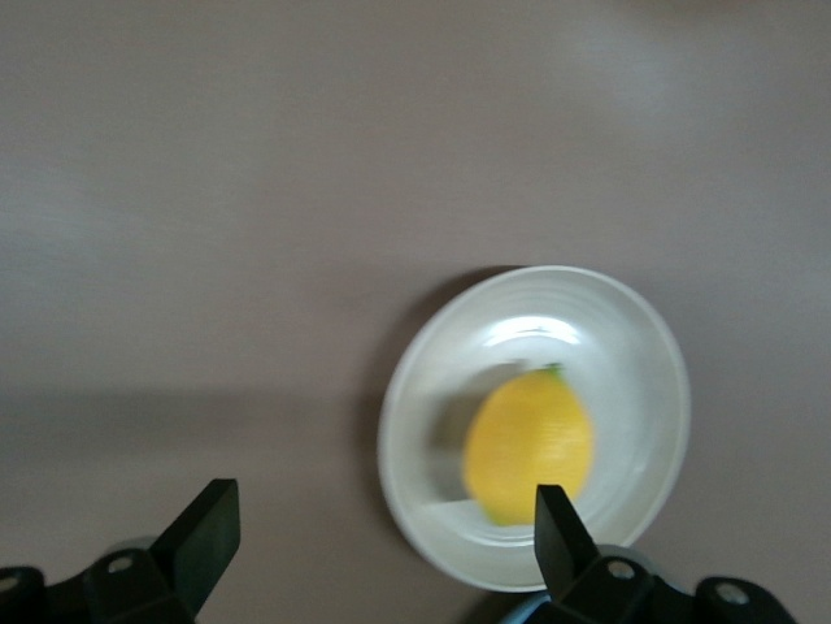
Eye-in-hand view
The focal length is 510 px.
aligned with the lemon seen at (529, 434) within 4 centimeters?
No.

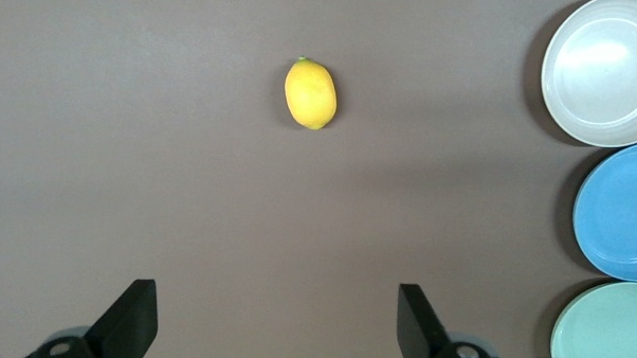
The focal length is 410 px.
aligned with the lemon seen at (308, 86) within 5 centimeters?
No.

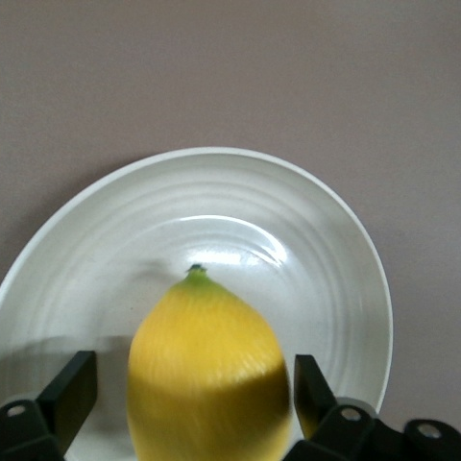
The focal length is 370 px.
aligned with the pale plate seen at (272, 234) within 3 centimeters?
No.

